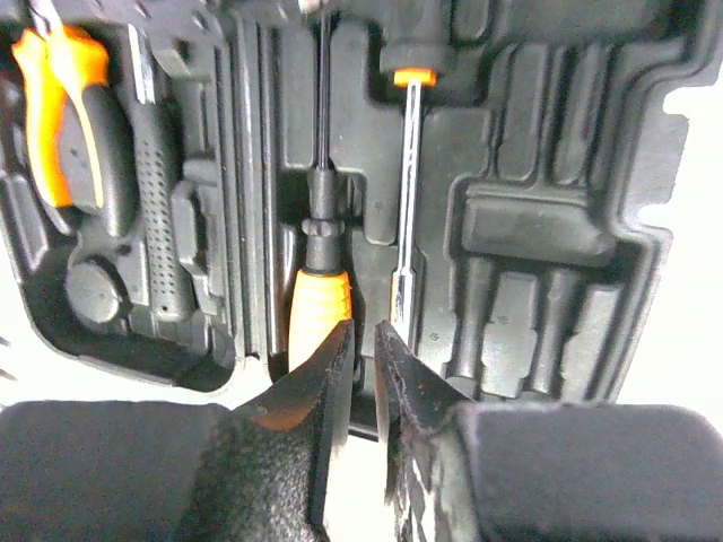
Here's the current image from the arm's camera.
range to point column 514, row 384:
168 mm
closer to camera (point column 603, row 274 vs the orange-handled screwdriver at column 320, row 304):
Point column 603, row 274
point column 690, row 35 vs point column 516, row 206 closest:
Point column 690, row 35
